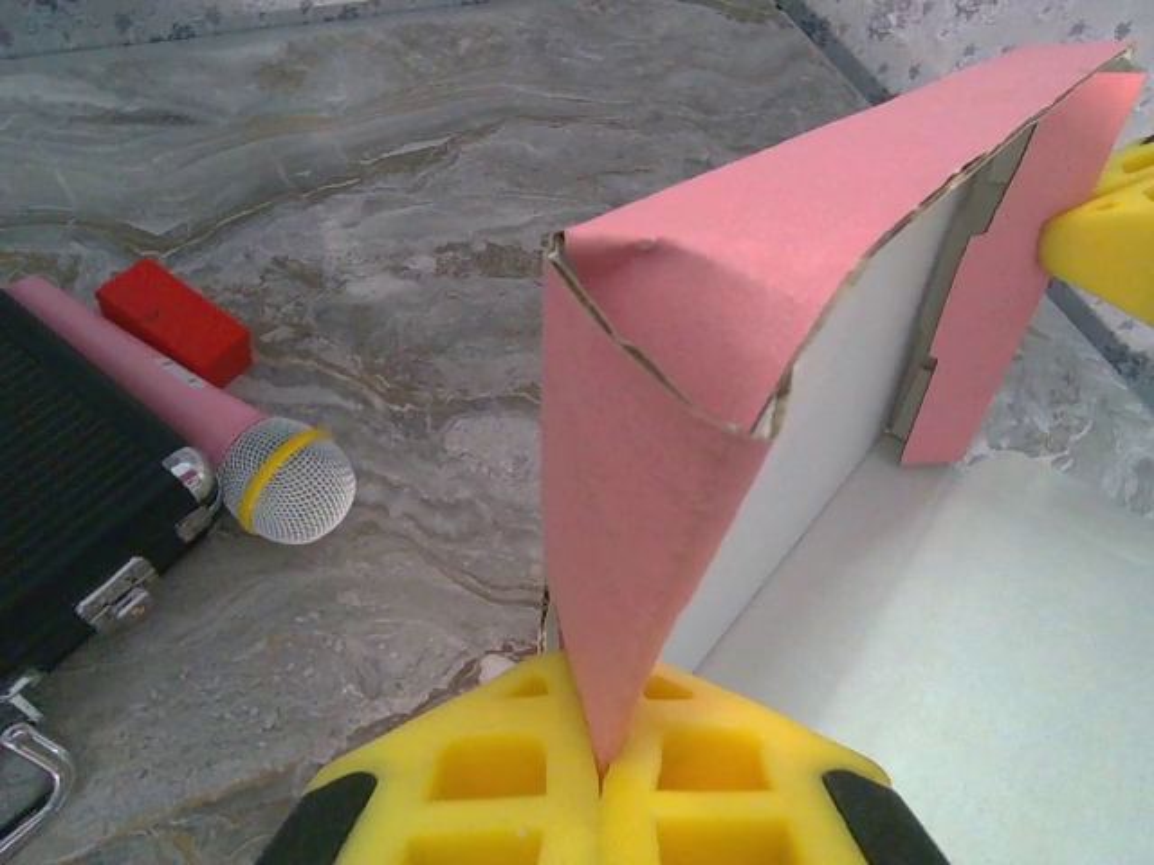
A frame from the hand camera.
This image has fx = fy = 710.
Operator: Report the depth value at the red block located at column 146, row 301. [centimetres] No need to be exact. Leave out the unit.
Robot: 32
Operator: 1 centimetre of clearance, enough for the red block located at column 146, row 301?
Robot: No
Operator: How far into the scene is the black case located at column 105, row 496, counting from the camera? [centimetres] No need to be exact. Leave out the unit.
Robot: 24
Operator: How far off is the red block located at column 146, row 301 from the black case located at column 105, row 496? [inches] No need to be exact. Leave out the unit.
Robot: 4
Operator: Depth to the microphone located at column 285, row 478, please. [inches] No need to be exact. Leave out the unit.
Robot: 11
